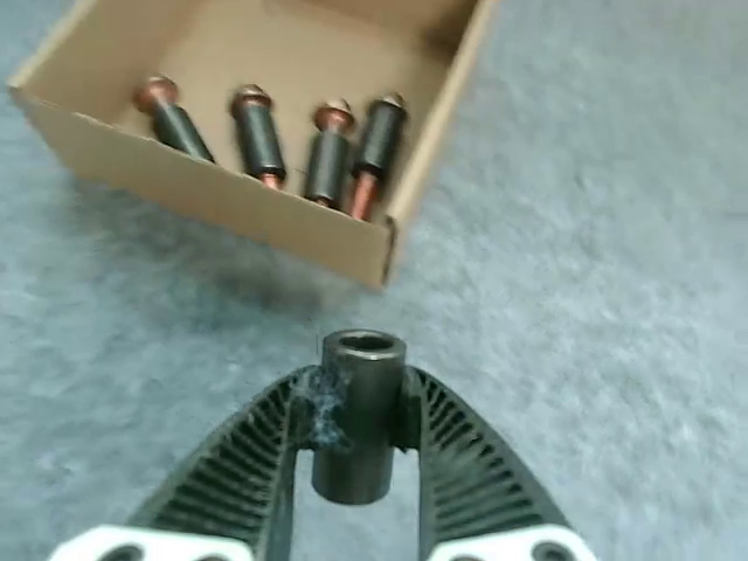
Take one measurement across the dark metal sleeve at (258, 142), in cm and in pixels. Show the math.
True size ≈ 1.7 cm
Endpoints: (239, 147), (277, 138)
Size in the image = √((277 - 239)² + (147 - 138)²) = 39 px
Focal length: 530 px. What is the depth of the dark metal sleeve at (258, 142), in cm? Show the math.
Distance from the camera = focal length · true size / size in the image = 530 · 1.7 / 39 = 23.1 cm
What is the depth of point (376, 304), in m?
0.222
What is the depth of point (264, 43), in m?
0.277
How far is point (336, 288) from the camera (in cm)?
22.3
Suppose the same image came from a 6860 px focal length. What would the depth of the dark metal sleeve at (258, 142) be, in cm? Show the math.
Distance from the camera = focal length · true size / size in the image = 6860 · 1.7 / 39 = 299.0 cm
